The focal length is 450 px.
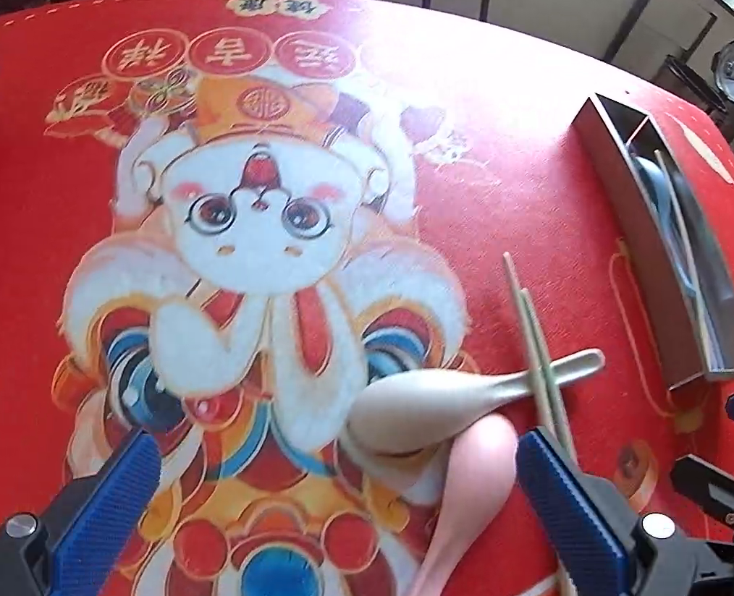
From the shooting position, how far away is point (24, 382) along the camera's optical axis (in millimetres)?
169

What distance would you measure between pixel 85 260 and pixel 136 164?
74 mm

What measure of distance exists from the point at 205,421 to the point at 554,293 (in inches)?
8.64

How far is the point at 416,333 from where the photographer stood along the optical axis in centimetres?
23.3

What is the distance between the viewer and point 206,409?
0.621ft

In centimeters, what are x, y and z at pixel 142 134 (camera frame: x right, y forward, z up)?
(-14.7, 25.7, 11.0)

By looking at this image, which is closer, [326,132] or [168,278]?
[168,278]

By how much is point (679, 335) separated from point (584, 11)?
1.333m

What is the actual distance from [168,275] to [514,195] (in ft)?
0.774

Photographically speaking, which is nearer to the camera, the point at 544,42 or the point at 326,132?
the point at 326,132

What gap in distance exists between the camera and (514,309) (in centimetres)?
24.4

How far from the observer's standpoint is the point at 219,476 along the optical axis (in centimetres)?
17.7

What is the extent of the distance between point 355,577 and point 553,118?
0.404 metres

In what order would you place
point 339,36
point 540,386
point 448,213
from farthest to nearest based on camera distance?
point 339,36 → point 448,213 → point 540,386

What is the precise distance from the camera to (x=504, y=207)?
0.974 ft

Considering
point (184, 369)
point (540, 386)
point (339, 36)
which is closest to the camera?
point (184, 369)

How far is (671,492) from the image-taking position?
222mm

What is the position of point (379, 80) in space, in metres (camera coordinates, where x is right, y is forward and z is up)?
(0.012, 0.337, 0.179)

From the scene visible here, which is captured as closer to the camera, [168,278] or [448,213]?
[168,278]

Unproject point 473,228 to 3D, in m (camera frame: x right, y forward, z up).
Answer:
(0.068, 0.279, 0.044)

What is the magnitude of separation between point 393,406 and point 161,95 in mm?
268

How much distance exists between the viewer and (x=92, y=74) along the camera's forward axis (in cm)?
27.7

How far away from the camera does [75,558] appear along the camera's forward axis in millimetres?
61
